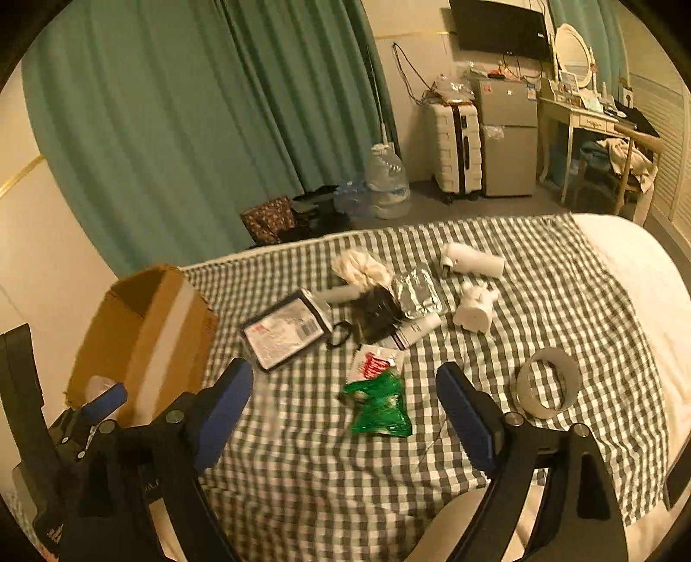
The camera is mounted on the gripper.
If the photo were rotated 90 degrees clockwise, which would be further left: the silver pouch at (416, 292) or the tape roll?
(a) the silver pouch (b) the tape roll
b
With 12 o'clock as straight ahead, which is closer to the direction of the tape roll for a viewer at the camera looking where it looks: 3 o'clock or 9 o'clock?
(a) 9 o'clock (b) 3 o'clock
b
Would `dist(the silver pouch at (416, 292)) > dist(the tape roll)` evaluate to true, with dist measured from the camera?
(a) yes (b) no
a
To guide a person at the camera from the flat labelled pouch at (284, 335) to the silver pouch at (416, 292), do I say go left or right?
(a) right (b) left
a
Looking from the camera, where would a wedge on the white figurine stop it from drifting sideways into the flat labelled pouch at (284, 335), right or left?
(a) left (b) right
a
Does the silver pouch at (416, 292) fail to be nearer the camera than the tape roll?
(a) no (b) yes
b
